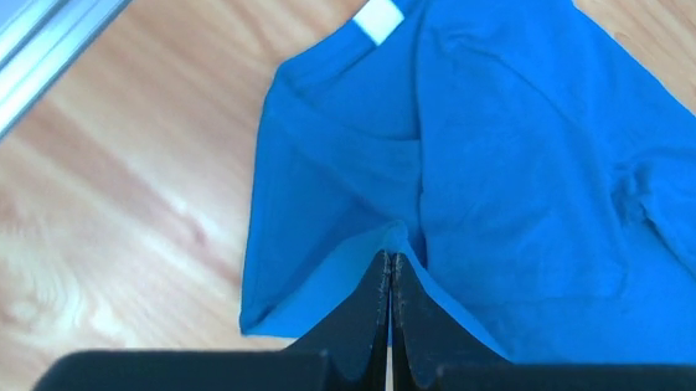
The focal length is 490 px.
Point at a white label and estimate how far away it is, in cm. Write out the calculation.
Pixel: (379, 17)
Edge pixels: (364, 32), (393, 3)
Size in the image = √((393 − 364)² + (32 − 3)²) = 41 px
Physical size ≈ 2.8 cm
Distance = focal length × physical size ÷ size in the image = 490 × 2.8 ÷ 41 = 33.5 cm
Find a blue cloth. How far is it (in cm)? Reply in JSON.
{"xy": [498, 145], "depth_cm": 33.4}
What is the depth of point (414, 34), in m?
0.318
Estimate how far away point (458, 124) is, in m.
0.325
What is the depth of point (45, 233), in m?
0.268
